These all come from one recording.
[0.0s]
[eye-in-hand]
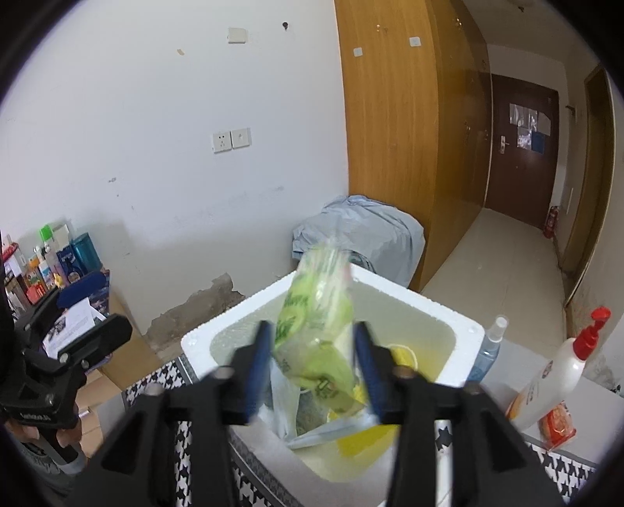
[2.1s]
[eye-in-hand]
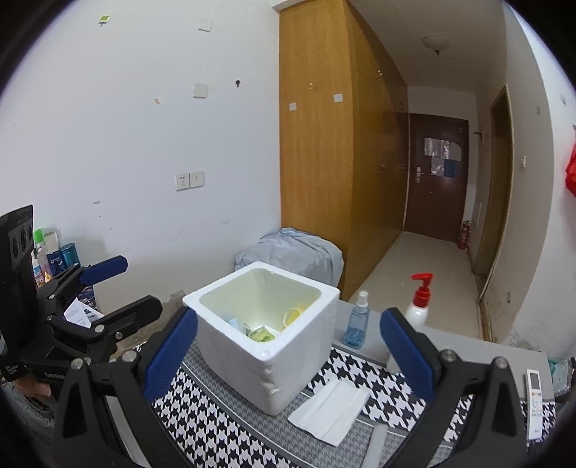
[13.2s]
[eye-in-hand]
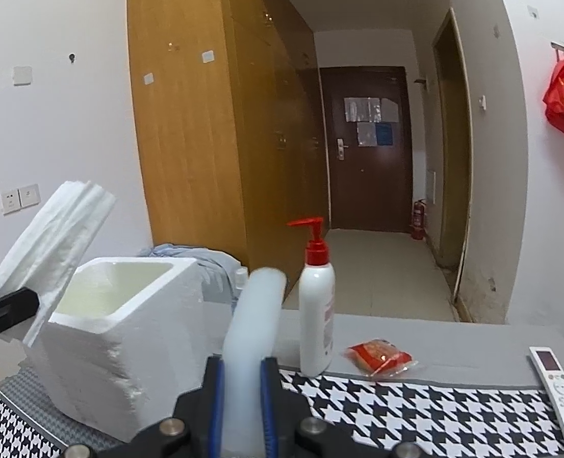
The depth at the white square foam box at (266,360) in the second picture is 207 mm.
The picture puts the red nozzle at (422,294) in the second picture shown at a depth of 288 mm.
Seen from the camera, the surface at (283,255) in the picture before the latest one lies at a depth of 1412 mm.
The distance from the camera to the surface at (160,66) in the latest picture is 1389 mm.
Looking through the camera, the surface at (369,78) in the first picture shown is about 998 mm away.
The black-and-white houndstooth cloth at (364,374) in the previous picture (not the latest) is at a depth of 337 mm.
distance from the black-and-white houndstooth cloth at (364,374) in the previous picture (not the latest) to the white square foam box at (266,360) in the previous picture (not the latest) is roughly 238 mm
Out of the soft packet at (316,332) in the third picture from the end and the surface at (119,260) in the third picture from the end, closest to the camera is the soft packet at (316,332) in the third picture from the end.
